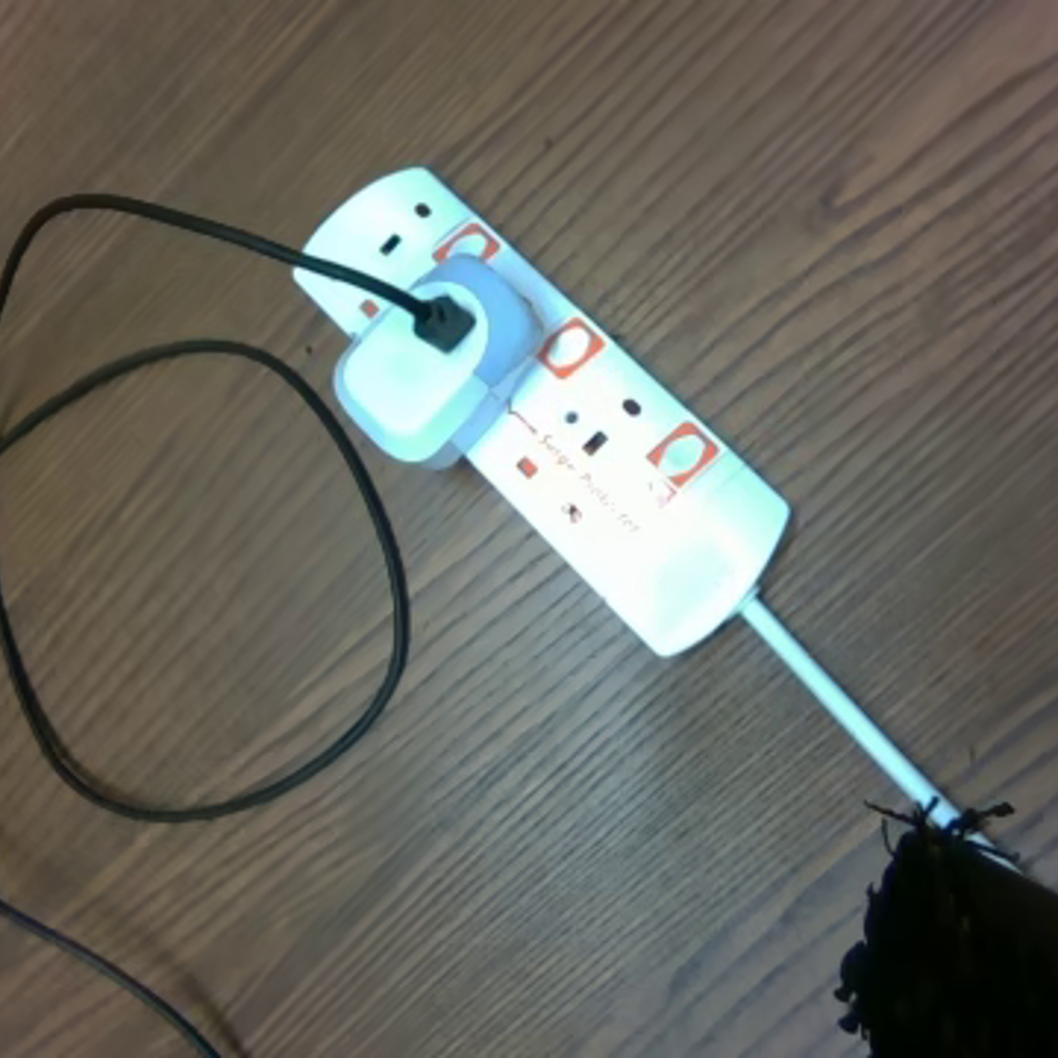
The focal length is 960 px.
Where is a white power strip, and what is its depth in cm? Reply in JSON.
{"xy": [612, 468], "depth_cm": 32.0}
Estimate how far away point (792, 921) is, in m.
0.317
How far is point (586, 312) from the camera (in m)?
0.354
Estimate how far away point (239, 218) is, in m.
0.406
